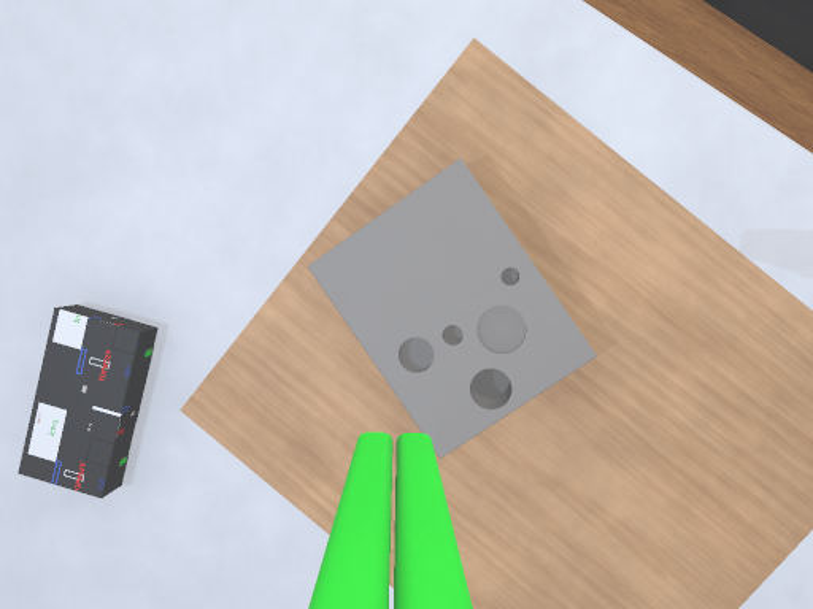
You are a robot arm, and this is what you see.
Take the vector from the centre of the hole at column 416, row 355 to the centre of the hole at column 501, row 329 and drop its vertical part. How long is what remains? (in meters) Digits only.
0.055
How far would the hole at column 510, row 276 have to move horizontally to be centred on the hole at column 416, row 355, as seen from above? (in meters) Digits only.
0.075
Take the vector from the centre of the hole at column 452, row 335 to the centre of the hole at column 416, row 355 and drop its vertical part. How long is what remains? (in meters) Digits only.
0.026
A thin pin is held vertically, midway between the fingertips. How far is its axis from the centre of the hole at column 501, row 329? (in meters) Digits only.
0.031
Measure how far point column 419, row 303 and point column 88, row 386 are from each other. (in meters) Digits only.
0.231
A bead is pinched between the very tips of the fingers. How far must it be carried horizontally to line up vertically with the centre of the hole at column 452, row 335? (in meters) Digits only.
0.015
